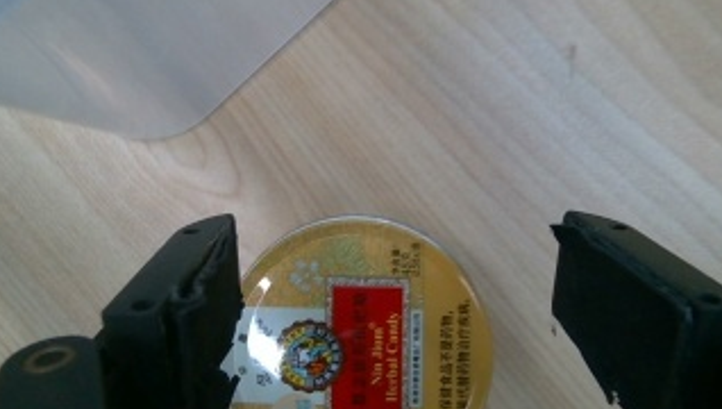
Between the tin located at <366, 339> and the spot at <284, 139>, which is further from where the shot was taken? Answer in JSON.
=> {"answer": "spot at <284, 139>"}
depth from camera for the desk located at <602, 82>
In inches, please. Answer in JSON.
=> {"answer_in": 5.8}
Verify: the spot at <491, 353> has smaller depth from the camera than the spot at <318, 28>. Answer in JSON.
=> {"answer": true}
